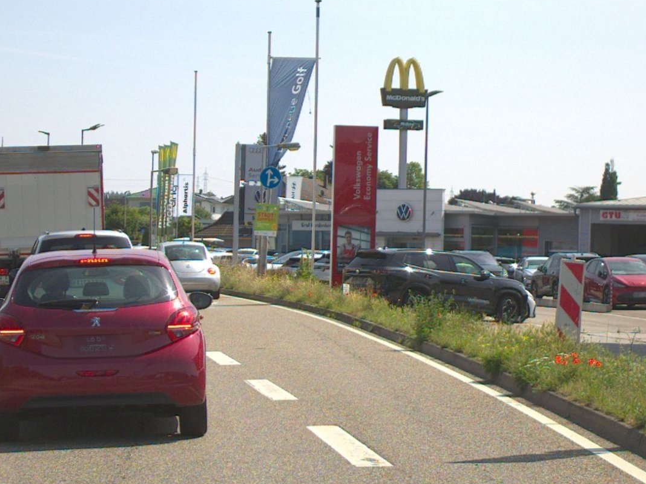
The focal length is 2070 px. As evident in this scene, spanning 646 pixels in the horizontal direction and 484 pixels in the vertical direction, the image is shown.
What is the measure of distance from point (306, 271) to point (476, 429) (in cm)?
3671

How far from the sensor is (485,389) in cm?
2057

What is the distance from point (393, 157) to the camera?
5036 cm

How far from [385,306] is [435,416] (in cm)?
2013

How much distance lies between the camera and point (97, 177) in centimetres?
4643

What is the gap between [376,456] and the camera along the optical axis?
47.6 ft

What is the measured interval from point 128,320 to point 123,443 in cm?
101

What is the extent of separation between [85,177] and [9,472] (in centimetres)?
3272

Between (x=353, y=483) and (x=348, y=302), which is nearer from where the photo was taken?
(x=353, y=483)

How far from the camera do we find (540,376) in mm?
19729

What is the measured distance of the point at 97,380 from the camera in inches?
600

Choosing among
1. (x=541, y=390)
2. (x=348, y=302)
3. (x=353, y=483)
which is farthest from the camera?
(x=348, y=302)

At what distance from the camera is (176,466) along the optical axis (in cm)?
1411

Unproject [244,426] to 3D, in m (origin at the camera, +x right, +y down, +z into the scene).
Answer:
(-0.65, 1.51, 17.12)

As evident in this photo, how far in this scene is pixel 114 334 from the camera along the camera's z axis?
15311 mm

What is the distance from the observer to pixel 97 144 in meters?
46.5

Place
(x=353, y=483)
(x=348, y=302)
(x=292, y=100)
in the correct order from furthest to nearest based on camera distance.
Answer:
(x=292, y=100)
(x=348, y=302)
(x=353, y=483)

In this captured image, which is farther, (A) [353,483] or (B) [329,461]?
(B) [329,461]

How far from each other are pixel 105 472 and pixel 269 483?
4.40 ft

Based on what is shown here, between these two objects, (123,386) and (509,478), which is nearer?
(509,478)

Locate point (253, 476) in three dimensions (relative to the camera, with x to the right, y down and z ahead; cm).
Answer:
(-45, 150, 1336)

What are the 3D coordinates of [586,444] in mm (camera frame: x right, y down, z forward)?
(1906, 1457, 15023)

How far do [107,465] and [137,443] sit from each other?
1534 millimetres
